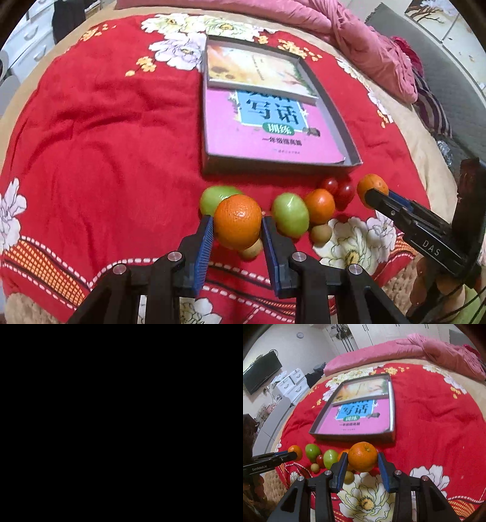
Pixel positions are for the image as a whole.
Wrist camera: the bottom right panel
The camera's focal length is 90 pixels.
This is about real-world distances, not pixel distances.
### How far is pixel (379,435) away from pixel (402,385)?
The distance is about 0.225 m.

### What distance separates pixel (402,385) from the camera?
Approximately 0.278 m.

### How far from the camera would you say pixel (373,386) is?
About 0.320 m.

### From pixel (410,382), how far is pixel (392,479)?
Straight line: 0.331 m.

